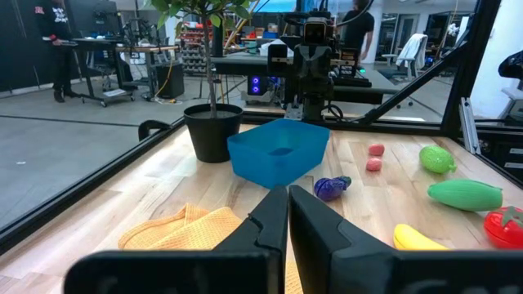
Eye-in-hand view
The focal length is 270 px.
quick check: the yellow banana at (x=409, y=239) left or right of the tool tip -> Right
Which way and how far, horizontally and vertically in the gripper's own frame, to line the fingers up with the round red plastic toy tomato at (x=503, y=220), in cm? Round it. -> Right: 30 cm / down: 15 cm
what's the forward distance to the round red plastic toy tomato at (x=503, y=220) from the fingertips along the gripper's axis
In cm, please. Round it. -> 19 cm
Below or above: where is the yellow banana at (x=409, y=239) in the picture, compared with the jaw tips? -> Below
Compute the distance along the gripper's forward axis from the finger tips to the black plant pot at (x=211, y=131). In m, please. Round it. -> 0.42 m
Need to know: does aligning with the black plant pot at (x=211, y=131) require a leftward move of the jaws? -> Yes
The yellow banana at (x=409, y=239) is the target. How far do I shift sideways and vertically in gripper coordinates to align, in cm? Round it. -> Right: 16 cm / down: 15 cm
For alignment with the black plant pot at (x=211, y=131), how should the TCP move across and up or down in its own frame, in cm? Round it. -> Left: 12 cm / down: 9 cm
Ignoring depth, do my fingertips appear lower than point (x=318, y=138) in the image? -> Yes
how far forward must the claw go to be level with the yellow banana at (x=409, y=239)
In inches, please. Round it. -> 6 in
